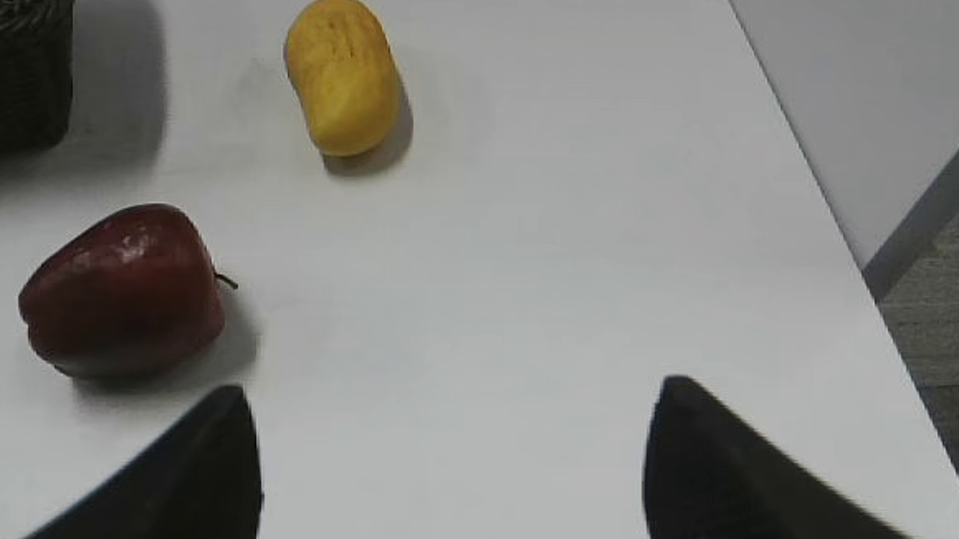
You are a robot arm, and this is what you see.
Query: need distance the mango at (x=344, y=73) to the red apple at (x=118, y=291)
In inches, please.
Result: I'd say 7.3 inches.
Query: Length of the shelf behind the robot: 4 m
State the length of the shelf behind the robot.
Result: 4 m
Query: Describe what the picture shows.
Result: A dark red apple-like fruit with a stem and a yellow oblong object rest on a white surface, with part of a dark object at the upper left and two dark gripper fingers at the bottom.
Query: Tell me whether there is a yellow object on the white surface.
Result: Yes, there is a yellow object on the white surface.
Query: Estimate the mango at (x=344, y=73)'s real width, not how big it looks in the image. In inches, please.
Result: Maybe 2.3 inches.
